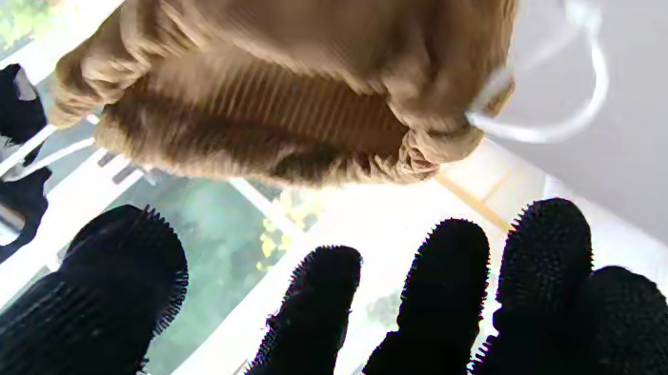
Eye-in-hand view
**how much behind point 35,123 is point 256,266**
32.2 centimeters.

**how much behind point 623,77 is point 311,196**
22.1 centimeters.

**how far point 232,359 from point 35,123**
35.7 centimeters.

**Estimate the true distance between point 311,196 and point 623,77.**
31.6 centimeters.

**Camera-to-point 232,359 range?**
51.6 centimeters.

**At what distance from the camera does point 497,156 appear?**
53.9 centimeters.

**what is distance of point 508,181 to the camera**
52.5 centimeters.

